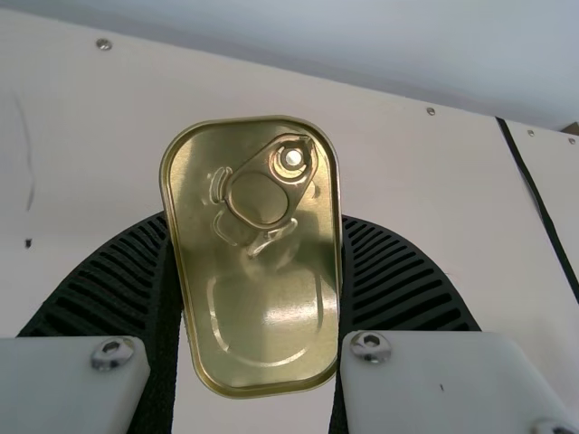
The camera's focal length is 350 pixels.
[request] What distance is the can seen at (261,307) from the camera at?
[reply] Around 11.3 centimeters.
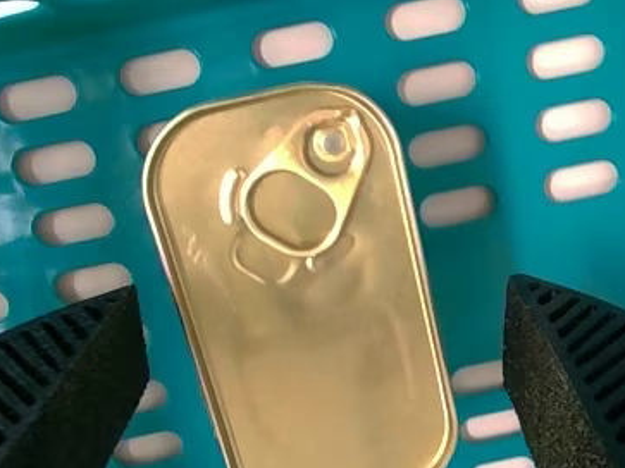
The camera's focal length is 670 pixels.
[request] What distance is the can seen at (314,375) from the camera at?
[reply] Around 15.8 centimeters.
